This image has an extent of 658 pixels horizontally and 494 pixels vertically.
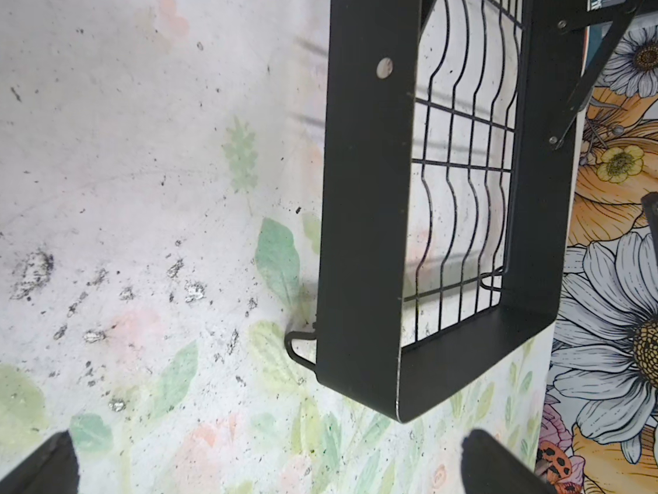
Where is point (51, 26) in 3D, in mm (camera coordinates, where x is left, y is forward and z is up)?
(101, 127, 75)

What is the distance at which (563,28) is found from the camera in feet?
1.235

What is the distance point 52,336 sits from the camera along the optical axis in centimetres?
13.9

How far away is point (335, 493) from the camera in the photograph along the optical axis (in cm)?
29.1

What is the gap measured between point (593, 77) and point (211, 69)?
0.339 meters

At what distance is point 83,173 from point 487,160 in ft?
1.085

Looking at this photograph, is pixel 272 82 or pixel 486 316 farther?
pixel 486 316

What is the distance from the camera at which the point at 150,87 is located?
0.157m

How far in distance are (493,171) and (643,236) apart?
0.467 m

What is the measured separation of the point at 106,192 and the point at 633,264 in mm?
802

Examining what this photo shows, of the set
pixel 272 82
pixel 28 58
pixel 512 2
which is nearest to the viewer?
pixel 28 58

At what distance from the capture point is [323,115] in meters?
0.238

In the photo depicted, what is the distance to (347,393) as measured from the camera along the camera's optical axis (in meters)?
0.205

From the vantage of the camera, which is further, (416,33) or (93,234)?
(416,33)

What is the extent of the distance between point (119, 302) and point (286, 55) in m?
0.147

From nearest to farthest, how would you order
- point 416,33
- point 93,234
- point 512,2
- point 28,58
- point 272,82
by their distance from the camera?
1. point 28,58
2. point 93,234
3. point 416,33
4. point 272,82
5. point 512,2

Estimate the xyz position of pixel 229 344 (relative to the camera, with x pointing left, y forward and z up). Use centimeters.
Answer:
(5.4, 20.4, -4.8)

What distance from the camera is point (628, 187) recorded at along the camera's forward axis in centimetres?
72.4

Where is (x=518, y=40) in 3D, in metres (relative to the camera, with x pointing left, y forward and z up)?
(-0.172, 0.390, 0.181)

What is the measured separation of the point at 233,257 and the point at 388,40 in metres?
0.120

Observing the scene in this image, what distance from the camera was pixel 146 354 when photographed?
0.169 m

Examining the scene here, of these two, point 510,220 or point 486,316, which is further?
point 510,220

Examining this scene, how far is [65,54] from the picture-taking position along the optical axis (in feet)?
0.430
